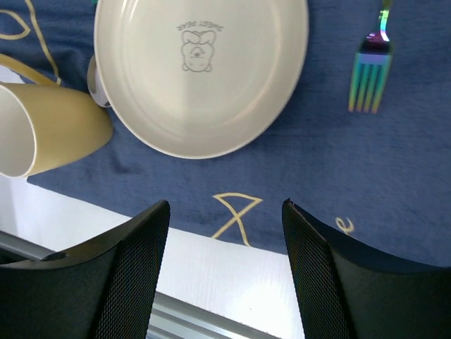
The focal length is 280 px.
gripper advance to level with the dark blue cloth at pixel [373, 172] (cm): 5.7
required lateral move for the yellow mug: left
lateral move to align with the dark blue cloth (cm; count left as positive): -11.8
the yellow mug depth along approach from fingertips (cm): 9.7
